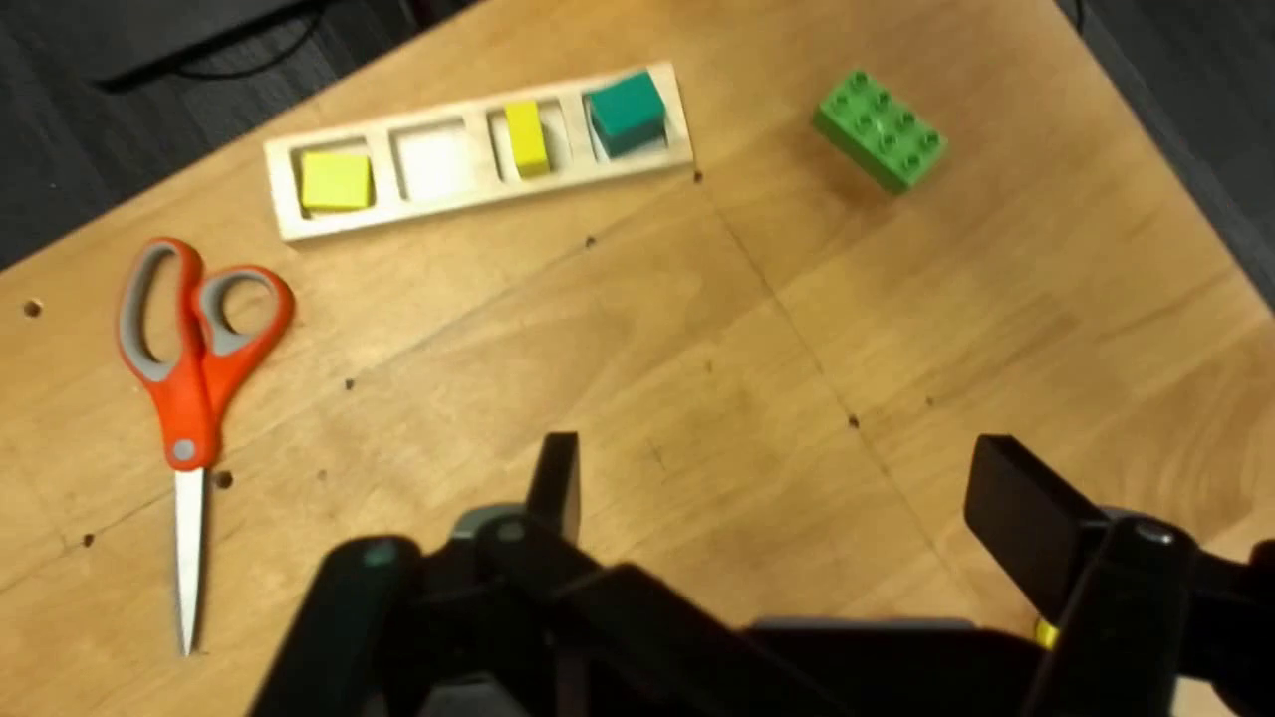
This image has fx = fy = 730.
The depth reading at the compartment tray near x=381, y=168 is 37.2 cm.
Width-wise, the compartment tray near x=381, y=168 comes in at 5.6 cm.
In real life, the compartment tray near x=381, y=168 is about 21.5 cm long.
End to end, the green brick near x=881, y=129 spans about 6.5 cm.
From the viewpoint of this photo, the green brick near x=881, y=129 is 37.6 cm away.
